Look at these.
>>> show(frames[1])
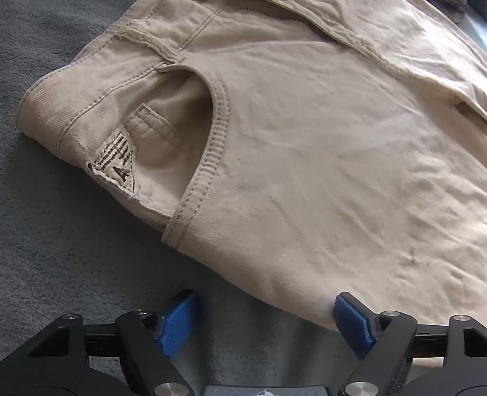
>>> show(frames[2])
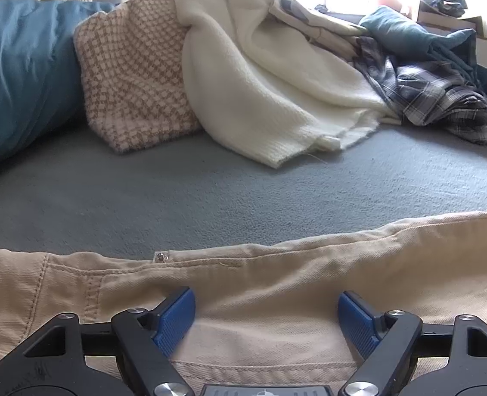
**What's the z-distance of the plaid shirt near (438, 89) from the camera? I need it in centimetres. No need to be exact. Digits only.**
34

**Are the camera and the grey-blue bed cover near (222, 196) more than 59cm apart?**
no

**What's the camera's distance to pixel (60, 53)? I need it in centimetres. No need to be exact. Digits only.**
38

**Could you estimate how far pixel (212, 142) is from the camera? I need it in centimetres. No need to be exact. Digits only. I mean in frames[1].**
16

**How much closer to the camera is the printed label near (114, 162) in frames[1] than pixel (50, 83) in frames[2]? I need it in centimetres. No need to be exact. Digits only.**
22

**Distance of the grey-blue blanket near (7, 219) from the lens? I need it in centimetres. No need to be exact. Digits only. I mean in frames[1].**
13

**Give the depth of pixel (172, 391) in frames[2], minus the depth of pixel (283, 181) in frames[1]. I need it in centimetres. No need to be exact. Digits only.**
-11

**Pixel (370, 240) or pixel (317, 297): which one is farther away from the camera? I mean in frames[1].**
pixel (370, 240)

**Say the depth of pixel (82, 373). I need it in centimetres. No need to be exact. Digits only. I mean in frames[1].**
6

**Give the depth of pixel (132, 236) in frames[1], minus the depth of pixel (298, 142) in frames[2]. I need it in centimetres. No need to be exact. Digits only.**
-15

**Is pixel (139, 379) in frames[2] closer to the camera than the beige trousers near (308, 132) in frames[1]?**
yes

